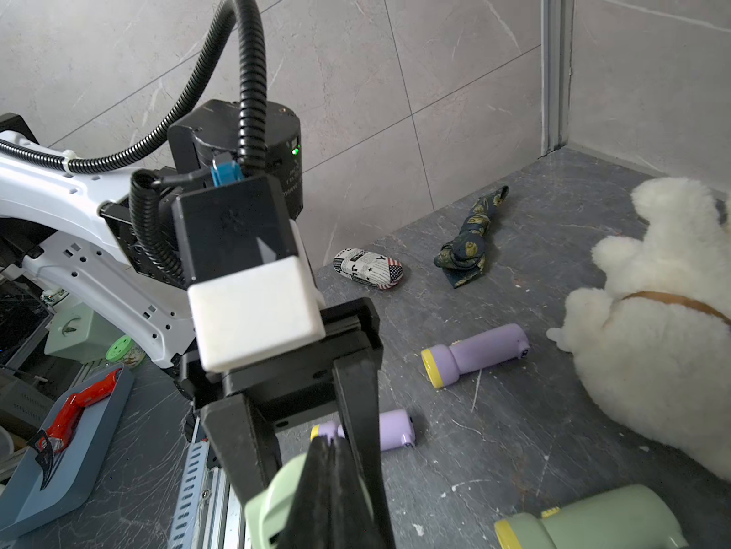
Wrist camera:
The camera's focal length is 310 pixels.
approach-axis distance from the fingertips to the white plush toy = 13.5 cm
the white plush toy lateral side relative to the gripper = right
